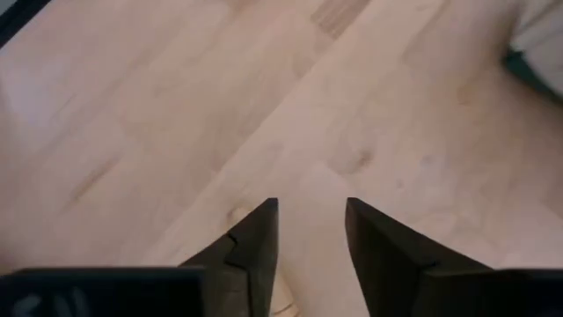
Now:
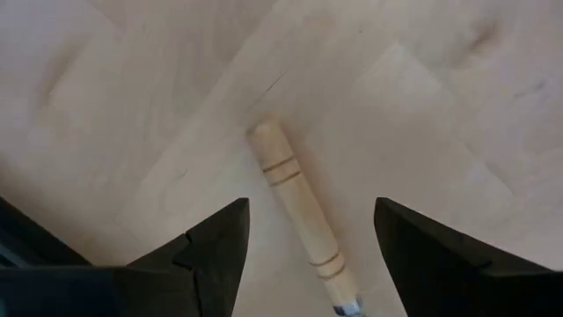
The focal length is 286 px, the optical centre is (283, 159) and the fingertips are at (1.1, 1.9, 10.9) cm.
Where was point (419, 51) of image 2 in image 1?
[331, 165]
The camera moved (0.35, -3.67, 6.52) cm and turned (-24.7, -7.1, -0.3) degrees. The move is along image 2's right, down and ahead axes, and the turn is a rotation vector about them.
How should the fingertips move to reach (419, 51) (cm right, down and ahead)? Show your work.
Same point in image 1: (331, 165)
Lens distortion: small
With the camera's turn undone = (331, 165) rotated by (24.7, 7.1, 0.3) degrees = (376, 33)
Disparity in x = 376 - 419 = -43 px
Pixels from centre = 376 - 283 = 93 px
Depth = (focal length * move right - pixels from centre * move ahead) / disparity = (286 * 0.35 - 93 * 6.52) / (-43) = (100.1 - 606.36) / (-43) = -506.26 / (-43) = 11.8 cm
Right of the camera = (x - centre x) * depth / focal length = (419 - 283) * 11.8 / 286 = 5.6 cm
Down from the camera = (y - centre y) * depth / focal length = (51 - 159) * 11.8 / 286 = -4.5 cm
Offset = (right, down, depth) - fingertips = (5.6, -4.5, 11.8) - (1.1, 1.9, 10.9) = (4.5, -6.4, 0.9) cm
Between the fingers? no
